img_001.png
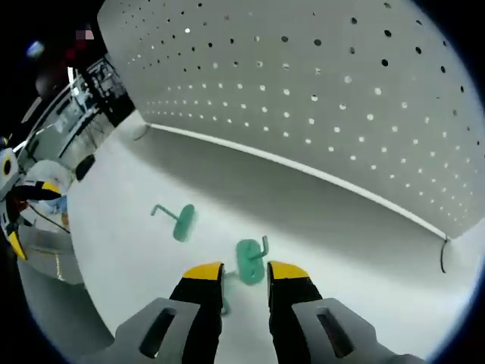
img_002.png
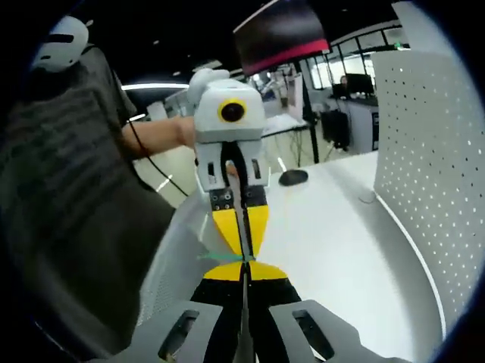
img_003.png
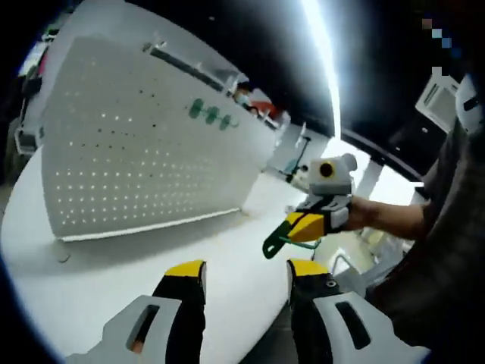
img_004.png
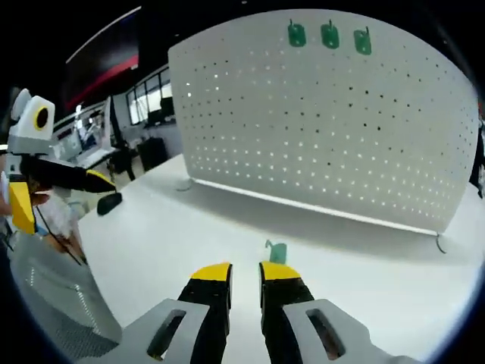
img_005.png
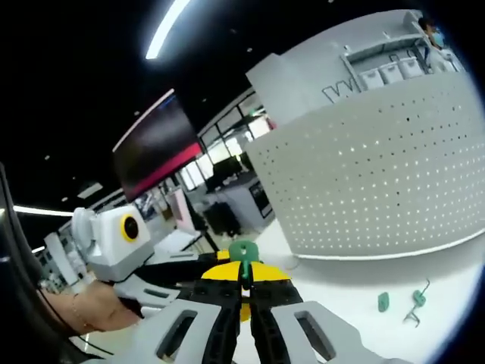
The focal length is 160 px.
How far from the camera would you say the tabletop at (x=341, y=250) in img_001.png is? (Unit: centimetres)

~13.6 centimeters

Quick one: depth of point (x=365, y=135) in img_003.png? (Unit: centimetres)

~338.3 centimeters

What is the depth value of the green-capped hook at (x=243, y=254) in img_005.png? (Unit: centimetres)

~12.1 centimeters

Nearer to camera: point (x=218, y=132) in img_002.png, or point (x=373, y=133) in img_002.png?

point (x=218, y=132) in img_002.png

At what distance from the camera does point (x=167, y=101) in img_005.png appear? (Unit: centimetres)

~57.2 centimeters

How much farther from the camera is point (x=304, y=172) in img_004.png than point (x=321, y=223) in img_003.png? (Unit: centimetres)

11.2 centimeters

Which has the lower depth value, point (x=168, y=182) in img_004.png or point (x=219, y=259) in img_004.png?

point (x=219, y=259) in img_004.png

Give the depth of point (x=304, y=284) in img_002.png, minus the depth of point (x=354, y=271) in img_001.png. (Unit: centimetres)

12.3 centimeters

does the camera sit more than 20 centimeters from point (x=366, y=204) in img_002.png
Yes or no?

yes

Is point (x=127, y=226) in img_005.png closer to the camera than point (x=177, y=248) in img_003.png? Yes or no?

yes

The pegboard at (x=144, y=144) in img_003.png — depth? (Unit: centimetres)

~25.3 centimeters

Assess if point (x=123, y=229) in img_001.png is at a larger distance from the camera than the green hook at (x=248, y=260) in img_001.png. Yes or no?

yes

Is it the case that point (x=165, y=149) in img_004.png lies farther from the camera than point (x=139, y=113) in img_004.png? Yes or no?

no

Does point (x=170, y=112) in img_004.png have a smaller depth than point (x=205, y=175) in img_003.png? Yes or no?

no

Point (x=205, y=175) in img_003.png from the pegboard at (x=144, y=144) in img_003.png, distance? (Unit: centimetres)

~20.8 centimeters

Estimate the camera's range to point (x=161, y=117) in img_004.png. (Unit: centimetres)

~236.8 centimeters

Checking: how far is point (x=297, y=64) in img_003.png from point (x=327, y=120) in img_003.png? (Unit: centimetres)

~222.6 centimeters

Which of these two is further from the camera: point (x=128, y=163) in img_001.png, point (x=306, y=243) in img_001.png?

point (x=128, y=163) in img_001.png

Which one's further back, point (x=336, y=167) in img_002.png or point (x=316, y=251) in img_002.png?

point (x=336, y=167) in img_002.png

